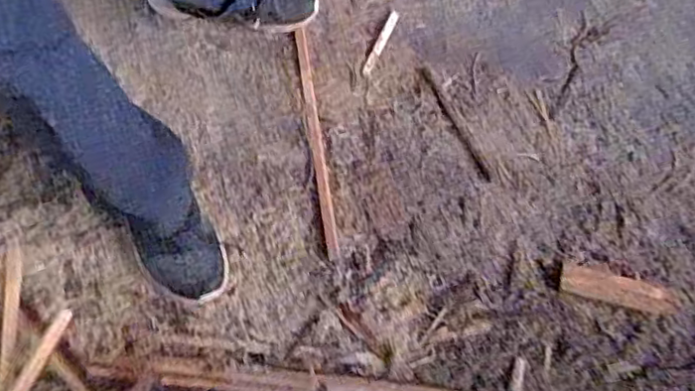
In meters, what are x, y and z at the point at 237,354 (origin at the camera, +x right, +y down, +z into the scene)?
(-0.140, 0.203, 0.809)

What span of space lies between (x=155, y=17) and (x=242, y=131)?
0.254m

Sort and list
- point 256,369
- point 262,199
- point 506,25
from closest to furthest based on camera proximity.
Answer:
point 256,369 → point 262,199 → point 506,25

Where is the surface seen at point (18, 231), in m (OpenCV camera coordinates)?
(-0.451, 0.049, 0.872)

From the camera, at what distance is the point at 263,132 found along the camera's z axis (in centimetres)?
94.3

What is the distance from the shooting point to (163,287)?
0.840 metres

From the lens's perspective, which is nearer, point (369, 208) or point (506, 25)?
point (369, 208)

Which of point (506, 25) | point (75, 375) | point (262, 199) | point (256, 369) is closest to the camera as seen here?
point (75, 375)

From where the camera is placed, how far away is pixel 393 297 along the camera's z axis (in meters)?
0.847

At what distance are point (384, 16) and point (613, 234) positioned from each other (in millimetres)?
503

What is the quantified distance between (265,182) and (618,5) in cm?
67.4

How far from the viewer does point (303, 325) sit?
2.729 feet

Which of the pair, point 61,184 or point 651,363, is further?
point 61,184

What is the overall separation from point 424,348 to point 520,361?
5.11 inches

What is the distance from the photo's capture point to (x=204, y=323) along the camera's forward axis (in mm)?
830

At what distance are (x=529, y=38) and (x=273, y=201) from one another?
518 mm

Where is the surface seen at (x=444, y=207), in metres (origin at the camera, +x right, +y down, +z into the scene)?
(0.143, 0.018, 0.907)

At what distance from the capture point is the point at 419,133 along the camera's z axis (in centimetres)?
95.1

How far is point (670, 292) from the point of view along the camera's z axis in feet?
2.779

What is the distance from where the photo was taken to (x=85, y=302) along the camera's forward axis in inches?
32.84

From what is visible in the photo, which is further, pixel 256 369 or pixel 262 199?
pixel 262 199

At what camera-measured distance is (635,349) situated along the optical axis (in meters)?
0.823

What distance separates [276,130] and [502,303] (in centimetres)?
41.6
